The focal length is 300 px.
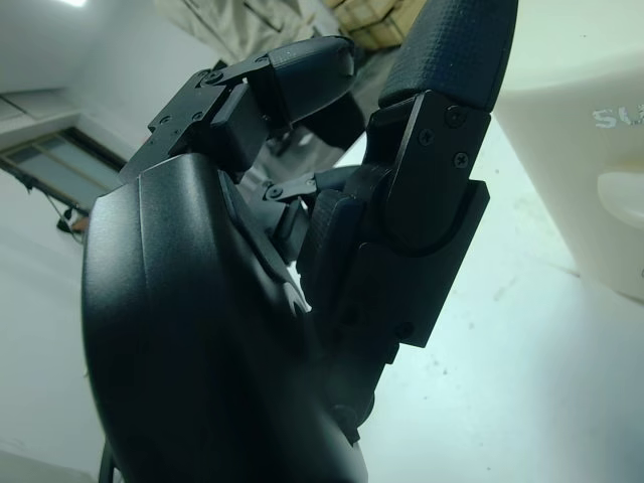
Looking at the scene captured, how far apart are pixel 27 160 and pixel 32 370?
2732mm

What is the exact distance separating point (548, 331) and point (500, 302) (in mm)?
37

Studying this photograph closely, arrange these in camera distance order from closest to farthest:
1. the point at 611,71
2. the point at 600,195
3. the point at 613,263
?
1. the point at 611,71
2. the point at 600,195
3. the point at 613,263

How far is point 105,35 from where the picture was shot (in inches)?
132.44

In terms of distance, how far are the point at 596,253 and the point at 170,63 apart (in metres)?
4.271

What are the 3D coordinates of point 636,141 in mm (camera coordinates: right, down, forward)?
(99, -28, 88)

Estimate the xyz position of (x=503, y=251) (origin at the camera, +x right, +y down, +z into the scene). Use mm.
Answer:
(158, 15, 249)

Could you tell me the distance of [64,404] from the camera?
1.773 meters

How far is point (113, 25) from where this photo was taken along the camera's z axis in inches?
130.03

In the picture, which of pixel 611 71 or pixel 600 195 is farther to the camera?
pixel 600 195

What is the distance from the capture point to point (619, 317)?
174 mm

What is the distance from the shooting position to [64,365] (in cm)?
193.0

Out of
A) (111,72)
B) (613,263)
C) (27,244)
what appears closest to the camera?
(613,263)

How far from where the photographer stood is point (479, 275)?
252 millimetres

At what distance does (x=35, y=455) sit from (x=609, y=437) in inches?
93.18

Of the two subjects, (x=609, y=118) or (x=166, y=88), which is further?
(x=166, y=88)

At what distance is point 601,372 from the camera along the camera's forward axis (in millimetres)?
167

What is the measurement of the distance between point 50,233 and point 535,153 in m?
3.498

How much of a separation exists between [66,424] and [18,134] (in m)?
3.256

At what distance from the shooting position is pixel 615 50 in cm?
8.1

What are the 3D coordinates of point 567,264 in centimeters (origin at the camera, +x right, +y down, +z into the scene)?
(17.9, 2.2, 21.0)

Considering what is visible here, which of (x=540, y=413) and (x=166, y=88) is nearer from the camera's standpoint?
(x=540, y=413)

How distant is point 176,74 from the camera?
3547mm
